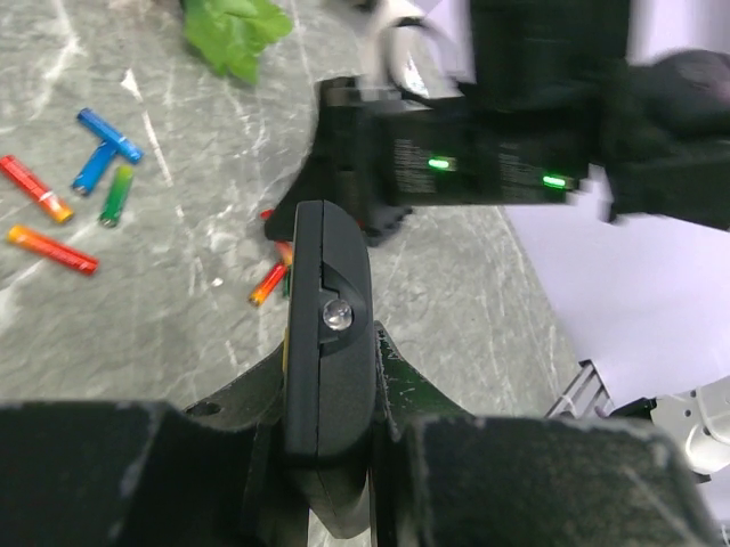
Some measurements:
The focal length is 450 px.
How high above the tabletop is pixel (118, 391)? 0.0 cm
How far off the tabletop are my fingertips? 16.2 cm
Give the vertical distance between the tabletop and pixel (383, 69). 15.7 cm
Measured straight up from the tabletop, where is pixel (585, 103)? 24.0 cm
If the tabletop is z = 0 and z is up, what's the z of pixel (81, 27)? 0.0 cm
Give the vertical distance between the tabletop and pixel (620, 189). 23.6 cm
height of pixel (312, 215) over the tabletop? 21.5 cm
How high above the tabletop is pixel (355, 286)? 21.8 cm
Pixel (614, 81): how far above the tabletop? 25.4 cm
